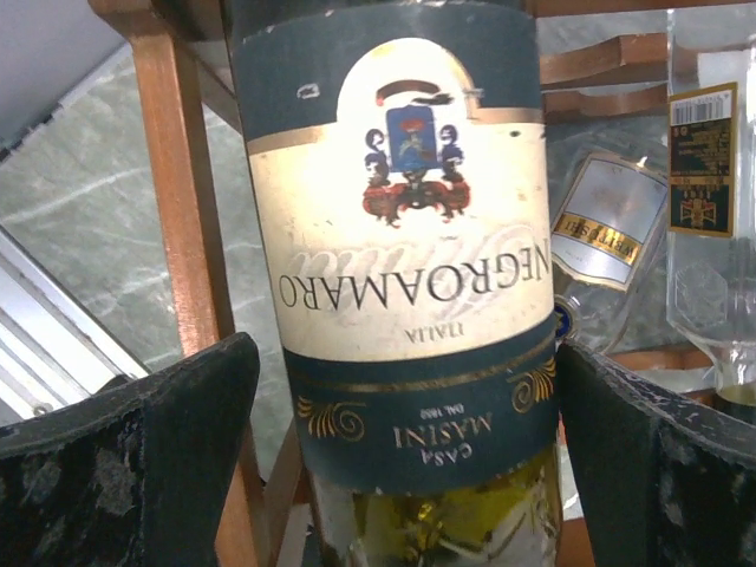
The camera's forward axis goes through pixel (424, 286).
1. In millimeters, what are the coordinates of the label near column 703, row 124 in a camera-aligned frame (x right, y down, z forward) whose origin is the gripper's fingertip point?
(142, -96, 97)
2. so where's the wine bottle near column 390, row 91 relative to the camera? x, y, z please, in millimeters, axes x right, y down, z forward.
(-6, -37, 95)
